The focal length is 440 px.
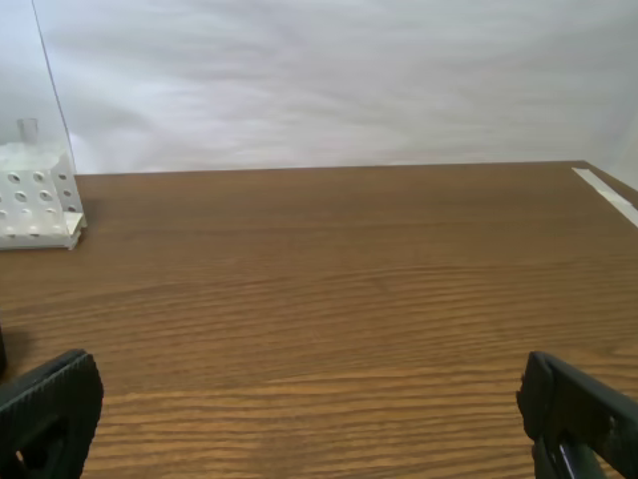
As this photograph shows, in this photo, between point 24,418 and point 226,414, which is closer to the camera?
point 24,418

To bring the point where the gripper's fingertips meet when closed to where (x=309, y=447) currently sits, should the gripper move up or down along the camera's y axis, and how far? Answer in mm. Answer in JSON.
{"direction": "down", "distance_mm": 99}

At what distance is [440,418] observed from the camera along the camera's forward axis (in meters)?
0.290

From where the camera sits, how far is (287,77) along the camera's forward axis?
568 mm

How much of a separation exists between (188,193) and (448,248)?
1.066 ft

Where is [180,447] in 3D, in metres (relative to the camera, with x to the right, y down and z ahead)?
(-0.085, 0.128, 0.262)

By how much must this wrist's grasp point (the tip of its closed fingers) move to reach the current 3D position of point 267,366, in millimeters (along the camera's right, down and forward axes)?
(-37, 64, 224)

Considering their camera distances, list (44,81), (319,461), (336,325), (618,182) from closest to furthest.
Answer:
1. (319,461)
2. (336,325)
3. (44,81)
4. (618,182)

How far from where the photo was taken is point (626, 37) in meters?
0.615

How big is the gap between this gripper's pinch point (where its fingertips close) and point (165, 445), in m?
0.213

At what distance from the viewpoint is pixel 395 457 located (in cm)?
26.5

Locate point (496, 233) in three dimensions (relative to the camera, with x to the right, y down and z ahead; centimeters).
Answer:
(20.5, -0.7, 50.4)

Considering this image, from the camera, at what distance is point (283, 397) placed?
29.8 centimetres

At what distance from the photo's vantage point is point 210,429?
10.79 inches

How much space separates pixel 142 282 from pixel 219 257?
0.256 ft

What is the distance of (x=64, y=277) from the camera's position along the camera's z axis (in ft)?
1.309

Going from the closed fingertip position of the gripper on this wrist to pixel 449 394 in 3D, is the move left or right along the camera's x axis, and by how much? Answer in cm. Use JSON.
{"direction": "right", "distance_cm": 9.4}

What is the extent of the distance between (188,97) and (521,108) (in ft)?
1.570

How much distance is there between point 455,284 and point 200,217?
0.291 metres

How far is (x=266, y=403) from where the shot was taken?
29.3cm

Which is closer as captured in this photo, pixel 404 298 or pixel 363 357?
pixel 363 357

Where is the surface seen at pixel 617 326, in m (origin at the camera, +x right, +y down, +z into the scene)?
(0.259, 0.076, 0.378)

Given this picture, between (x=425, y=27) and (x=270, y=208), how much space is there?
308mm

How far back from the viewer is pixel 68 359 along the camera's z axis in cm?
8.6

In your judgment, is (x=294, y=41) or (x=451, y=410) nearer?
(x=451, y=410)

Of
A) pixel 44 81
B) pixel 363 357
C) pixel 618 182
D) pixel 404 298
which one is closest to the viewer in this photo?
pixel 363 357

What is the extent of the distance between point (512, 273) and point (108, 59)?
0.522m
